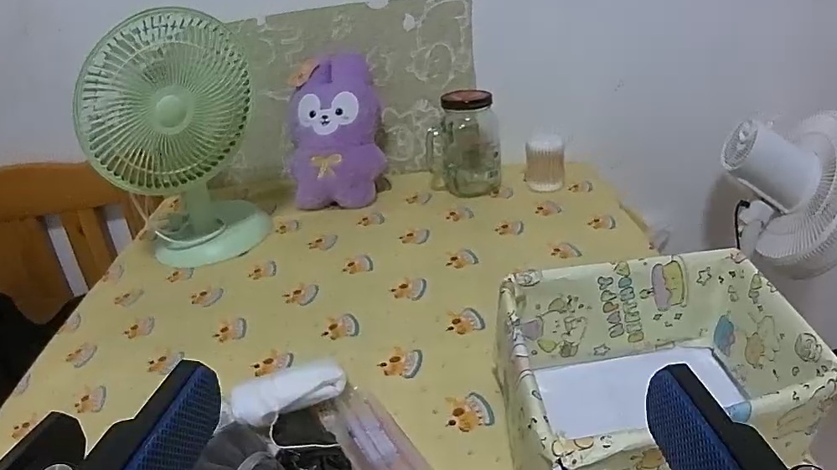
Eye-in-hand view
Scanning the photo from right to left, which object comes up first: the purple plush toy or the green desk fan? The purple plush toy.
If the purple plush toy and the green desk fan exchange spots in this image, where does the purple plush toy sit relative to the green desk fan, left or right? Left.
Switching sharp focus from the purple plush toy to the green desk fan, should the focus distance move nearer or farther? Nearer.
Under the convention that brightness falls off with distance from the lens in a depth image, which object shows up more brightly, the green desk fan or the purple plush toy? The green desk fan.
